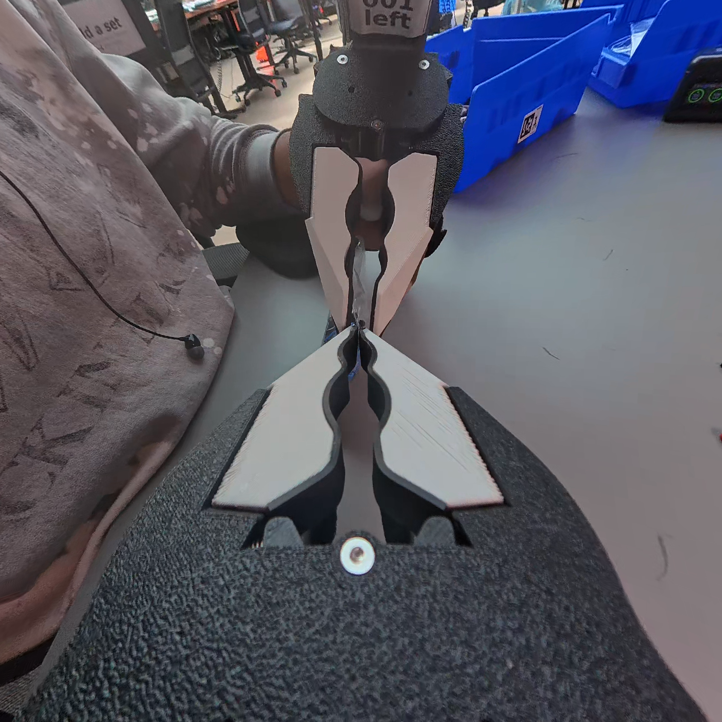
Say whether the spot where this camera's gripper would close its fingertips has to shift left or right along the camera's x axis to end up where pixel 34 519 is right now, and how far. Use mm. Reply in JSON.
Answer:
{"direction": "left", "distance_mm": 184}

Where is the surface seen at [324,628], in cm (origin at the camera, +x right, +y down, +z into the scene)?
(-0.5, 3.9, 4.4)

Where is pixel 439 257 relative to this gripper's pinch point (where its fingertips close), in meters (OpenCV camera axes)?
(0.080, -0.091, 0.157)

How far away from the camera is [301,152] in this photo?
159mm

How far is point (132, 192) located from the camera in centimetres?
26.0

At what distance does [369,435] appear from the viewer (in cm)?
20.9

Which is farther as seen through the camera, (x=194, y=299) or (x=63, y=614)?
(x=194, y=299)

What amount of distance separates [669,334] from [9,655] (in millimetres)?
480

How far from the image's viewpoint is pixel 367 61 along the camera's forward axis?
0.162 m

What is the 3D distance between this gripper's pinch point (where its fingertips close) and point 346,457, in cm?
9.4

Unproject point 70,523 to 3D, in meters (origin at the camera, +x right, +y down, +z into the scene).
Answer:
(-0.176, 0.099, 0.184)

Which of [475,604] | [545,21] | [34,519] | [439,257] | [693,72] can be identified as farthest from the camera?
[545,21]

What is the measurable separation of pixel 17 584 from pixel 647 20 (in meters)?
0.942

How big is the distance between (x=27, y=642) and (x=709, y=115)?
79.7cm

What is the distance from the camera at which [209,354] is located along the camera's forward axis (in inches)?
10.30

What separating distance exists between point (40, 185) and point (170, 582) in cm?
26.6

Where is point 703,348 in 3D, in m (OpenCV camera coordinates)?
(0.230, -0.009, 0.204)

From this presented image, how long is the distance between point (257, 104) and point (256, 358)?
469.3 centimetres

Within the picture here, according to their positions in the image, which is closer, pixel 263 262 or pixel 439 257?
pixel 439 257

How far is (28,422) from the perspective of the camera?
0.170 m

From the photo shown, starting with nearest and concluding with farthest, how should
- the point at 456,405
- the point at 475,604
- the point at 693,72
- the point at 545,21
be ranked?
the point at 475,604, the point at 456,405, the point at 693,72, the point at 545,21

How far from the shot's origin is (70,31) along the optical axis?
0.239 m

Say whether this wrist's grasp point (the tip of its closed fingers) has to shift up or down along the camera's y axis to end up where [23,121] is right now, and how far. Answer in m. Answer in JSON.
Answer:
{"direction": "up", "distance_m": 0.138}

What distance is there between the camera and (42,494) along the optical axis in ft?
0.569

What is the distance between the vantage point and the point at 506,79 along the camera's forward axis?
304 millimetres

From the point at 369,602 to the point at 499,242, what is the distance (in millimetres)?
333

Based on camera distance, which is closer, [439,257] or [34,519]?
[34,519]
